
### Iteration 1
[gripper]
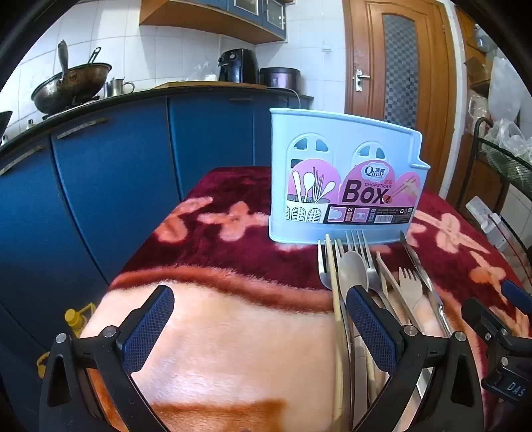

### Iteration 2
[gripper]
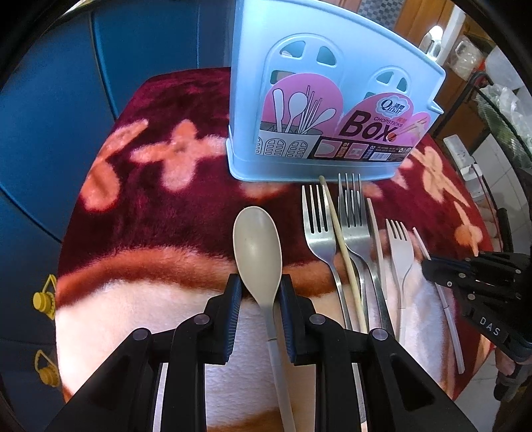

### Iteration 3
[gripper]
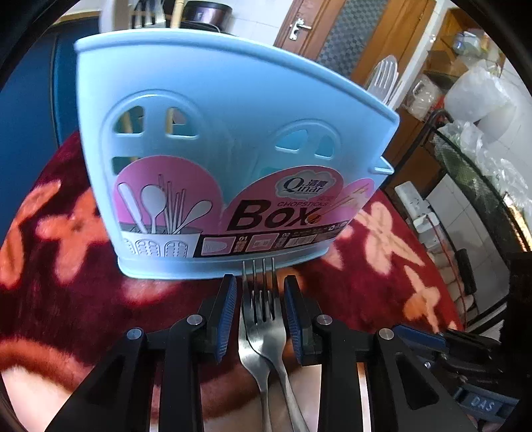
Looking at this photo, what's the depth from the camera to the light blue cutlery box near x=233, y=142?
about 7 centimeters

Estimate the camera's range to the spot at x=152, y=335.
about 7 centimeters

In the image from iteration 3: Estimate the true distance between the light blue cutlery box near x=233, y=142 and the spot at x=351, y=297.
about 16 centimeters

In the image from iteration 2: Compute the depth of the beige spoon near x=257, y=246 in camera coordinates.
about 13 centimeters

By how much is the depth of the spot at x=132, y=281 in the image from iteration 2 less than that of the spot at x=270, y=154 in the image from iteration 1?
104 centimeters

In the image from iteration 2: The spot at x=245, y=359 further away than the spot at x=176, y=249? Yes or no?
no

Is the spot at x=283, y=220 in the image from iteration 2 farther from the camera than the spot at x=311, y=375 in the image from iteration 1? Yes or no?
yes

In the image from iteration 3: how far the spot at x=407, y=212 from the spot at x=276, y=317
about 44 centimeters

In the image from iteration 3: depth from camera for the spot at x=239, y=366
about 10 centimeters

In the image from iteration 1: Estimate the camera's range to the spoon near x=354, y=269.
about 16 centimeters

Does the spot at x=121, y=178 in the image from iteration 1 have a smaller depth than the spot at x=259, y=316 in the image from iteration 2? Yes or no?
no

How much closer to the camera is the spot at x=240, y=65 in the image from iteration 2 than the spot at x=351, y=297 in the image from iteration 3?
8 centimeters

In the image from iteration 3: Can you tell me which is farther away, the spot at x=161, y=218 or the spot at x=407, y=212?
the spot at x=407, y=212

